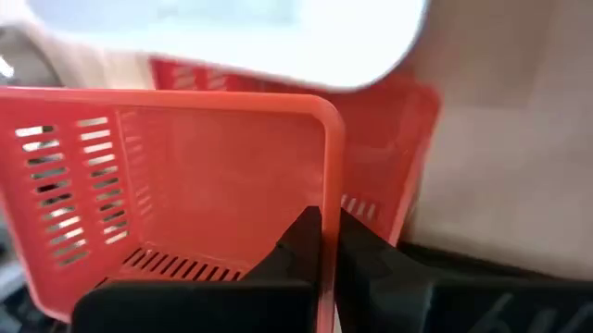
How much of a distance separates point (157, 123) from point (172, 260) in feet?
0.290

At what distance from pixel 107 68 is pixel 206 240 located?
0.214 metres

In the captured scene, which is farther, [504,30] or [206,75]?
[206,75]

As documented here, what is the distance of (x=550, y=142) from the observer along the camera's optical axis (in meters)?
0.171

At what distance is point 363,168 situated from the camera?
0.655 ft

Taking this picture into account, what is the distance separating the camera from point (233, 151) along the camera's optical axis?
17.2 cm

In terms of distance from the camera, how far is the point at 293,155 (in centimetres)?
16.2

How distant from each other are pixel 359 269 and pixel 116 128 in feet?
0.557

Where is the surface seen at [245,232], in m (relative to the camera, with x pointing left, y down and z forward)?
(0.033, 0.038, 0.183)

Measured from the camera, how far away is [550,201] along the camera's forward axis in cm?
18.6

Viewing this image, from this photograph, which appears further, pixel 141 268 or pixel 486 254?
pixel 486 254

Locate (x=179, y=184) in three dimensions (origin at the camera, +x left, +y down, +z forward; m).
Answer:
(0.075, 0.009, 0.188)

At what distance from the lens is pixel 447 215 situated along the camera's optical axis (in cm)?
22.0

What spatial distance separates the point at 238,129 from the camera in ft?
0.549

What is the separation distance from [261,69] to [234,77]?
0.307 feet

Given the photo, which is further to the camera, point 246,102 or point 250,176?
point 250,176

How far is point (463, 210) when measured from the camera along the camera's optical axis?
21.3 centimetres

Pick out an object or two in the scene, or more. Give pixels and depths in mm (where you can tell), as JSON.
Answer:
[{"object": "red basket", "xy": [185, 185], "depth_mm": 187}, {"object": "white basket", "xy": [232, 37]}]
